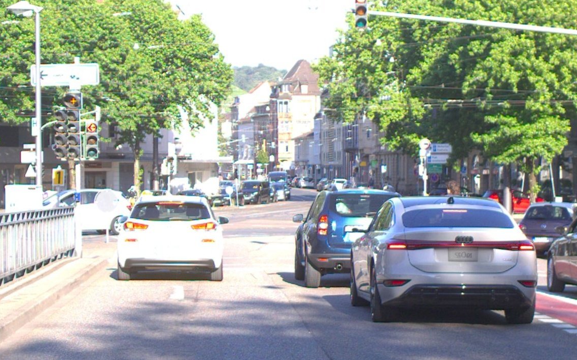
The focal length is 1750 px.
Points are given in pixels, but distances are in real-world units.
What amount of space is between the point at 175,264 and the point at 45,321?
30.4 ft

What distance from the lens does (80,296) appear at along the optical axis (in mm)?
24821

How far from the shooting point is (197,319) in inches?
810

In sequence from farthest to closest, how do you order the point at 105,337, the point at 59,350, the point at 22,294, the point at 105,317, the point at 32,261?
the point at 32,261 > the point at 22,294 > the point at 105,317 > the point at 105,337 > the point at 59,350

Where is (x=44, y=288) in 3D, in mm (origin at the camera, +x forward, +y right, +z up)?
(23893, -3349, -1483)

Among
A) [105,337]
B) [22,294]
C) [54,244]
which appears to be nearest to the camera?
[105,337]

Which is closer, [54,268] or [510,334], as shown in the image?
[510,334]

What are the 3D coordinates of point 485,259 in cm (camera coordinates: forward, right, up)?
(1985, 222, -90)

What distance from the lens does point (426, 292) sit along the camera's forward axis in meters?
19.7

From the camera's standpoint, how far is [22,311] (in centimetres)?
1969

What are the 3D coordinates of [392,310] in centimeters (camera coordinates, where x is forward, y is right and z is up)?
(2038, 120, -151)

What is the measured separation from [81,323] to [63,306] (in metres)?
2.71

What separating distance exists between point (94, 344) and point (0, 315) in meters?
1.98

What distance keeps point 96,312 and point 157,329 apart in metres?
2.65

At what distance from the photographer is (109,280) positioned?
29.1 meters

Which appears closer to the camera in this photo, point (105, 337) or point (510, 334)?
point (105, 337)

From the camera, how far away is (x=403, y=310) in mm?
20383

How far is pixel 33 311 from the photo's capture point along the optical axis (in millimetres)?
19718

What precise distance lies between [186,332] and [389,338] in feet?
7.05

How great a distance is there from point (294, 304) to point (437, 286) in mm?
4281

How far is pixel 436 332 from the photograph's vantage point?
19.2m

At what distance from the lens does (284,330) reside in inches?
754
